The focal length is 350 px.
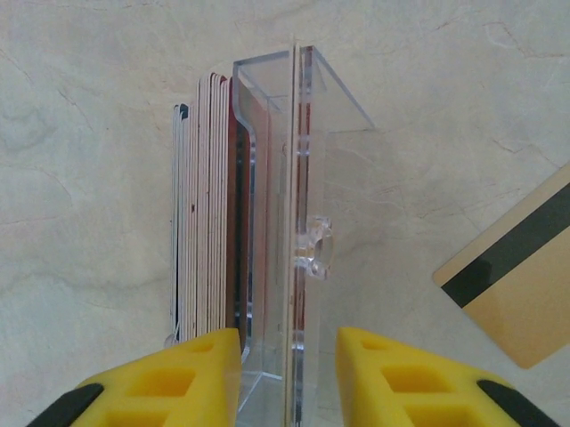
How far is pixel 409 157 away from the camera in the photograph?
16.7 cm

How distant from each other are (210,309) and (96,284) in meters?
0.197

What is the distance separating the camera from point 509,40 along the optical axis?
0.490 ft

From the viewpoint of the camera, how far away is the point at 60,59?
0.265 meters

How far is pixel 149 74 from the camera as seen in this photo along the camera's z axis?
0.756ft

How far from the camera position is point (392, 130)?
0.557 ft

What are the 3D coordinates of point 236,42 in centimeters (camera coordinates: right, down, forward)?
(-2.6, -10.1, 20.3)

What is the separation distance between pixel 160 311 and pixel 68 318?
0.096 metres

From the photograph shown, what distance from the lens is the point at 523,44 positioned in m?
0.147

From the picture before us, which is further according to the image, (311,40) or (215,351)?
(311,40)

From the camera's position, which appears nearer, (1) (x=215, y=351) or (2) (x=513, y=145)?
(1) (x=215, y=351)

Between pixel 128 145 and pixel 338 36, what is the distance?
0.154 metres

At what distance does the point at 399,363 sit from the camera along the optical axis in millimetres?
71

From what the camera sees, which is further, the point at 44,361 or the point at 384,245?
the point at 44,361

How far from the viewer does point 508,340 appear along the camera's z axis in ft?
0.500

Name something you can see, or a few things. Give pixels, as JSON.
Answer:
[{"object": "rack", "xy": [304, 132]}]

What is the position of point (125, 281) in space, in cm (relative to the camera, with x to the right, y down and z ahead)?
(-10.9, 4.7, 24.5)

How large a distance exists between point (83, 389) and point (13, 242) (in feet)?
0.989
